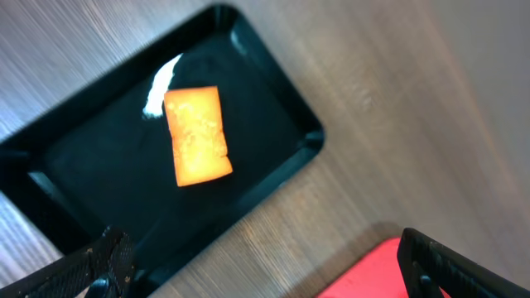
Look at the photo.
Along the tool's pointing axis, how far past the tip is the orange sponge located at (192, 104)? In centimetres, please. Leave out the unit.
18.2

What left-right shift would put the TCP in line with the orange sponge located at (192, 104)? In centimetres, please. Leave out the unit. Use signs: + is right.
-7.0

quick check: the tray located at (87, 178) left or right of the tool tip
left

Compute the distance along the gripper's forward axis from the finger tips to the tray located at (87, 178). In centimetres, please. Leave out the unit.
15.8

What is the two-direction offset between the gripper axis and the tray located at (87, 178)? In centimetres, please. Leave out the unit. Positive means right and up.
-17.9, -7.2

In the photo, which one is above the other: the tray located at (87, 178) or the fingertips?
the tray located at (87, 178)

